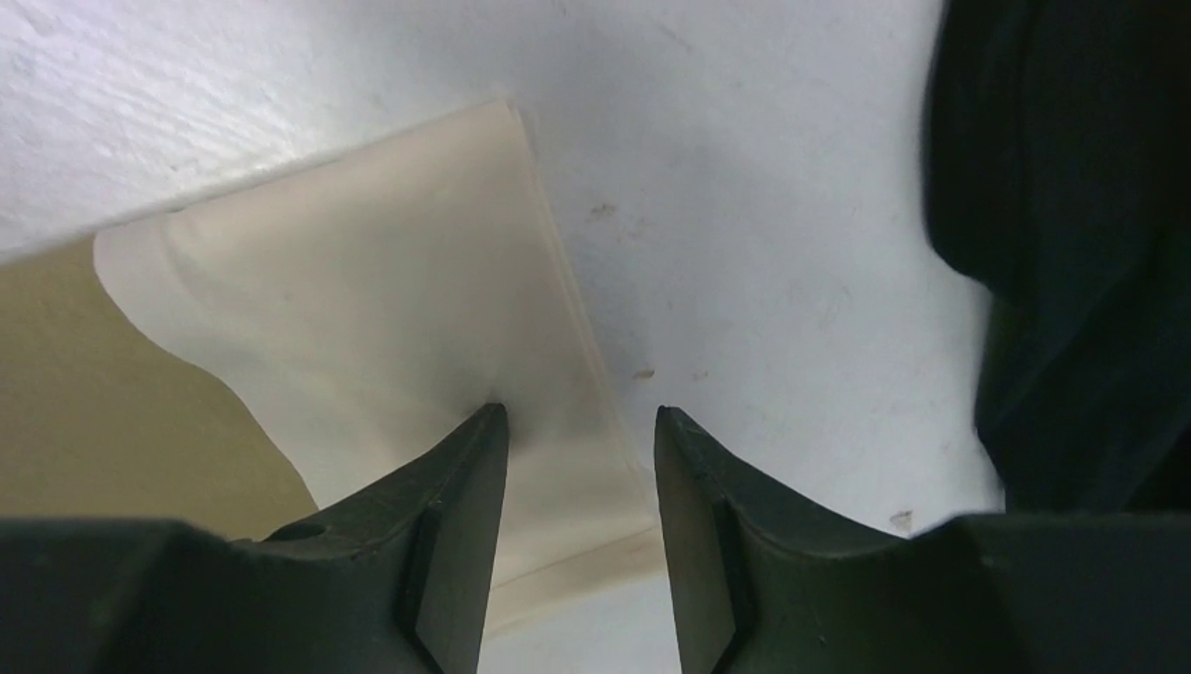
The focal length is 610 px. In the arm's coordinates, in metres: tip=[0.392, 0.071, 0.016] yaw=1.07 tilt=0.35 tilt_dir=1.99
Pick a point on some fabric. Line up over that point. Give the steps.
Fabric: at (357, 287)
Spot straight below the gripper: (575, 401)
Offset right in the picture ≈ -0.045 m
Offset up in the picture ≈ 0.038 m
Picture right, in the arm's axes = (cos(yaw), sin(yaw)) = (cos(1.07), sin(1.07)) = (0.480, 0.877)
Picture up, in the arm's axes = (-sin(yaw), cos(yaw)) = (-0.877, 0.480)
Move = offset right × picture right + offset up × picture up = -0.045 × (0.480, 0.877) + 0.038 × (-0.877, 0.480) = (-0.055, -0.021) m
Target = tip + move = (0.392, 0.071) + (-0.055, -0.021) = (0.337, 0.050) m
Distance to move = √((-0.055)² + (-0.021)²) = 0.059 m
Lined up already (within 0.02 m)? 0.059 ≥ 0.02, so no
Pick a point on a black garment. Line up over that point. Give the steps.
Black garment: at (1056, 111)
Spot straight below the gripper: (575, 401)
Offset right in the picture ≈ 0.099 m
Offset up in the picture ≈ 0.068 m
Picture right, in the arm's axes = (cos(yaw), sin(yaw)) = (cos(1.07), sin(1.07)) = (0.480, 0.877)
Picture up, in the arm's axes = (-sin(yaw), cos(yaw)) = (-0.877, 0.480)
Move = offset right × picture right + offset up × picture up = 0.099 × (0.480, 0.877) + 0.068 × (-0.877, 0.480) = (-0.012, 0.119) m
Target = tip + move = (0.392, 0.071) + (-0.012, 0.119) = (0.380, 0.190) m
Distance to move = √((-0.012)² + 0.119²) = 0.120 m
Lined up already (within 0.02 m)? 0.120 ≥ 0.02, so no
